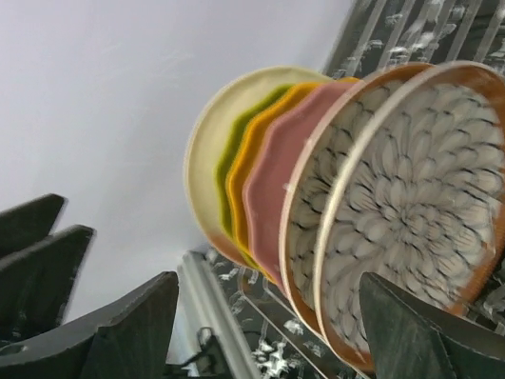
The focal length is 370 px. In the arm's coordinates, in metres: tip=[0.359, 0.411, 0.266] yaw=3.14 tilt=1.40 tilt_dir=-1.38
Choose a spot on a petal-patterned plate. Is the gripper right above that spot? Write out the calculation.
Petal-patterned plate: at (415, 214)
Spot straight below the gripper: (501, 342)
Offset right in the picture ~ -0.003 m
Offset up in the picture ~ 0.082 m
Picture right, in the arm's axes = (cos(yaw), sin(yaw)) = (cos(3.14), sin(3.14)) = (-1.000, 0.002)
Picture up, in the arm's axes = (-sin(yaw), cos(yaw)) = (-0.002, -1.000)
Move = offset right * picture right + offset up * picture up = -0.003 * (-1.000, 0.002) + 0.082 * (-0.002, -1.000) = (0.003, -0.082) m
Goal = tip + move = (0.359, 0.411) + (0.003, -0.082) = (0.362, 0.329) m
Distance to move = sqrt(0.003**2 + (-0.082)**2) = 0.082 m
Lined up (within 0.02 m)? 0.082 >= 0.02, so no
